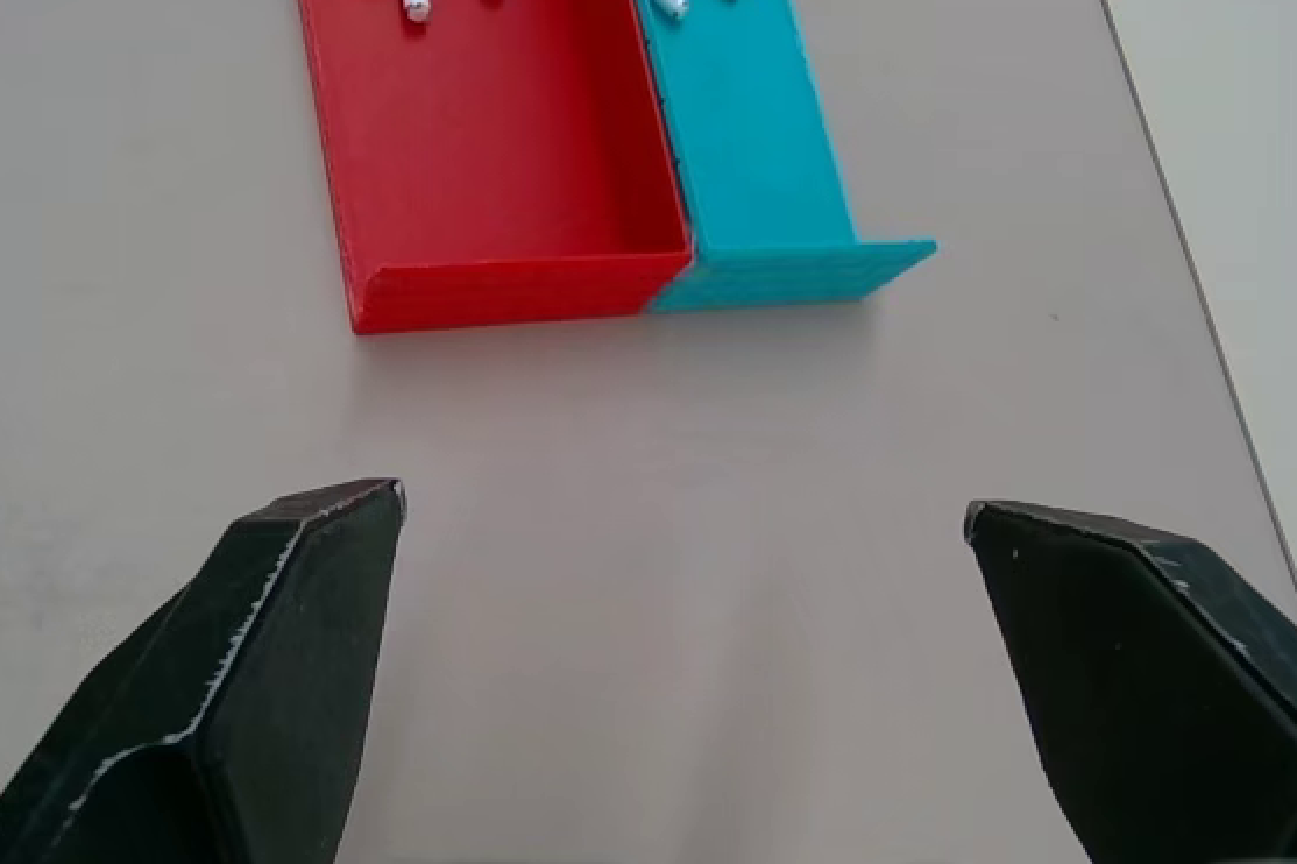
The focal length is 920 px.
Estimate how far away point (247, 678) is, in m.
0.06
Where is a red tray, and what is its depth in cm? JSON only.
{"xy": [494, 147], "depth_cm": 22.7}
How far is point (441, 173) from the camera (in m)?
0.22
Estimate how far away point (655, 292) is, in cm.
21.9
